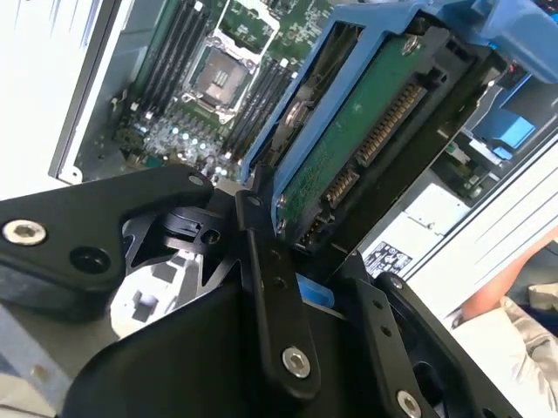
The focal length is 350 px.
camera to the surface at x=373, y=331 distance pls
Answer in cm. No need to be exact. 9 cm
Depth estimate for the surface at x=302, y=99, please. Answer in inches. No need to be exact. 6 in
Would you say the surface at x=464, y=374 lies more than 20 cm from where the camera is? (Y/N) N
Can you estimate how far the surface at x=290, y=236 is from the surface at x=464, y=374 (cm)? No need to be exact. 6 cm
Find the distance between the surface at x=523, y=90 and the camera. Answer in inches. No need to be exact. 15 in
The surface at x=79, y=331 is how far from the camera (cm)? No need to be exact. 6 cm
